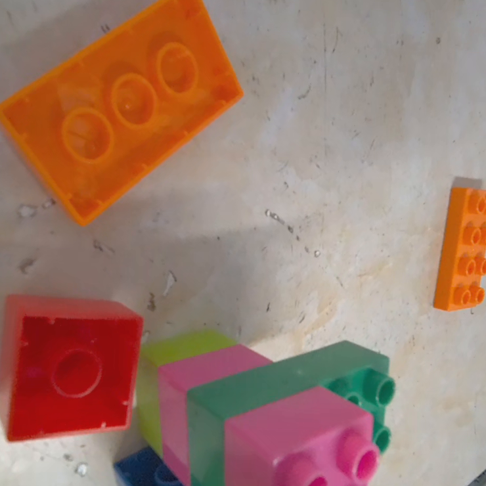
(1) how big is the orange brick seen at (124, 104) lengthwise
I need it in inches. Number only.
Solution: 2.4
(2) If you measured straight from the orange brick seen at (124, 104) to the pink square brick seen at (303, 456) with a ruler, what would you get? I need it in inches. Number only.
Solution: 3.8
(3) the orange brick seen at (124, 104) vs the pink square brick seen at (303, 456), which is further away
Solution: orange brick
